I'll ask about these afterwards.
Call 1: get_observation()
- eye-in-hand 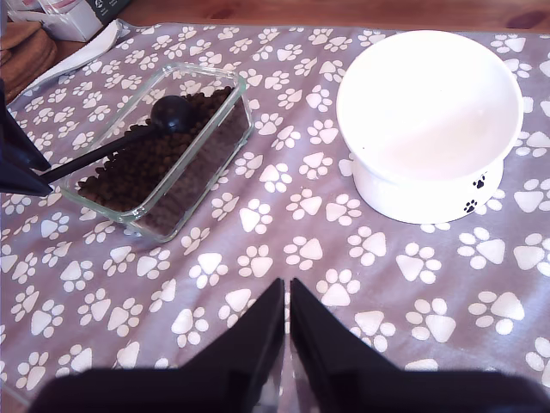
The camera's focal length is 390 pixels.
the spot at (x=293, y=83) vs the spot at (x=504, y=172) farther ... The spot at (x=293, y=83).
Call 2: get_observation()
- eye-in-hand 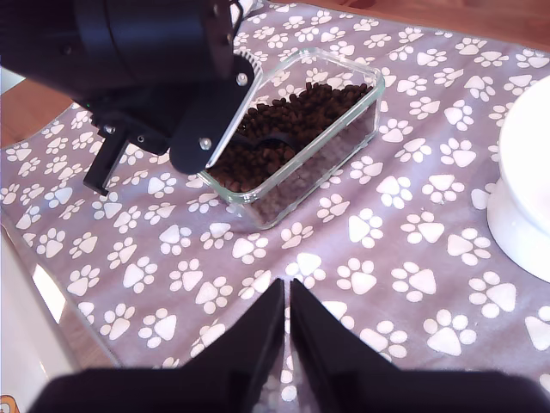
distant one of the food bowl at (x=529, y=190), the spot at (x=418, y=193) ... The spot at (x=418, y=193).
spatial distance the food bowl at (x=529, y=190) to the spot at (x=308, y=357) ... 0.227 m.
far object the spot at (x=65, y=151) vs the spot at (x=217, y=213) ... The spot at (x=65, y=151).
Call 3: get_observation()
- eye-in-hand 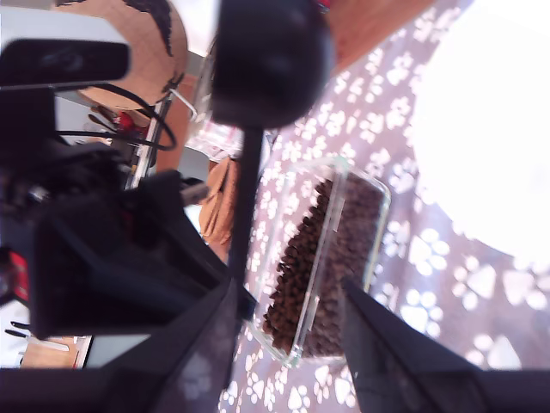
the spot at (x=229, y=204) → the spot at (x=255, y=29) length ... 0.664 m.
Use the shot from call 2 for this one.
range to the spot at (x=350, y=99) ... 0.375 m.
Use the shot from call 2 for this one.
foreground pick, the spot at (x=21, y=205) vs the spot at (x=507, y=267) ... The spot at (x=507, y=267).
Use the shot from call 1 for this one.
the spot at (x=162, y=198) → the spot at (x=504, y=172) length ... 0.285 m.
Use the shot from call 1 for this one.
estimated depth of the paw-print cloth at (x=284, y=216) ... 0.353 m.
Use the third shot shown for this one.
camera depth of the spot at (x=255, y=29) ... 0.102 m.
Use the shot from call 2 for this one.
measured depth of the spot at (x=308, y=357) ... 0.090 m.
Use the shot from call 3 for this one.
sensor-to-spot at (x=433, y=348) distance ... 0.086 m.
